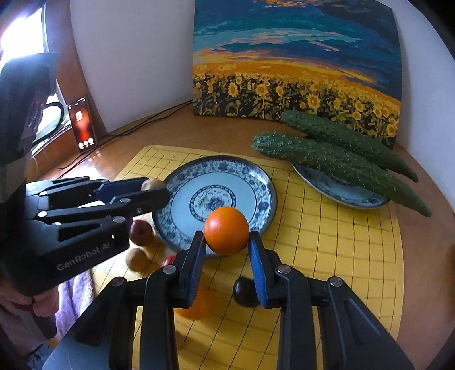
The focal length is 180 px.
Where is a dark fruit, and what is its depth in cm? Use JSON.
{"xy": [244, 291], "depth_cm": 12.2}
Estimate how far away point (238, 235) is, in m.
0.11
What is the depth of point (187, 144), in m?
0.31
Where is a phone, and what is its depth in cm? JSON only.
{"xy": [84, 130], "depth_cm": 35.0}
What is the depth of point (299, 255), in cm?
15.8
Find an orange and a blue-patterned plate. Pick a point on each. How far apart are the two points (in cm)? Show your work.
Orange: at (226, 229), depth: about 10.8 cm
Blue-patterned plate: at (206, 184), depth: about 22.9 cm
Gap across the image: about 4.3 cm
Depth gap = 22.9 - 10.8 = 12.1 cm
Straight-line distance = sqrt(gap across the image^2 + depth gap^2) = sqrt(4.3^2 + 12.1^2) = 12.8 cm
